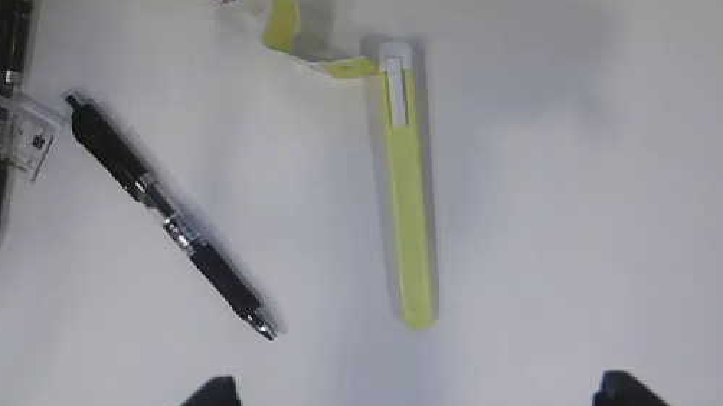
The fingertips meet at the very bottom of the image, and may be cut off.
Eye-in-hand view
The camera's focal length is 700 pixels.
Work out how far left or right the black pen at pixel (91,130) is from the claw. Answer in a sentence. With respect to the gripper tips, the lateral displacement of the black pen at pixel (91,130) is 14.4 cm left.
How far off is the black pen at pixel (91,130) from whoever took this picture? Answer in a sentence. The black pen at pixel (91,130) lies at roughly 33.0 cm from the camera.
